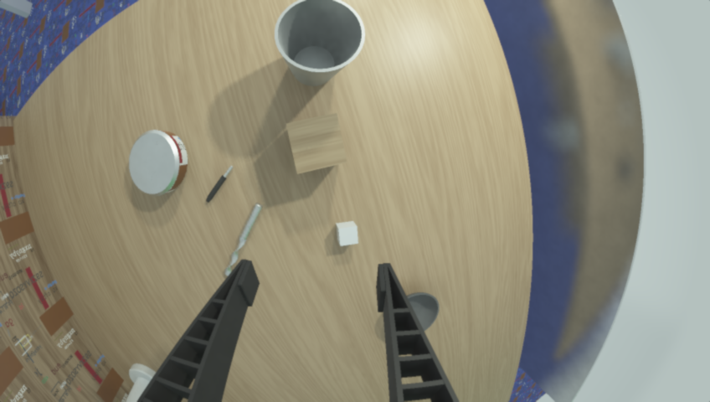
What depth would a depth sensor at the camera report for the plug located at column 218, row 185 in m? Reply in plain English. Approximately 0.294 m.
Depth comparison between the block located at column 347, row 233 and the cube located at column 316, row 142: which is farther? Reply in plain English. The block is farther.
Say how much deeper the spot at column 519, row 282 sits than the cup located at column 318, row 38. Use m. Reply in plain English. 0.194 m behind.
what is distance of the can located at column 157, row 162 to the camera
Use m. Reply in plain English. That's 0.245 m.
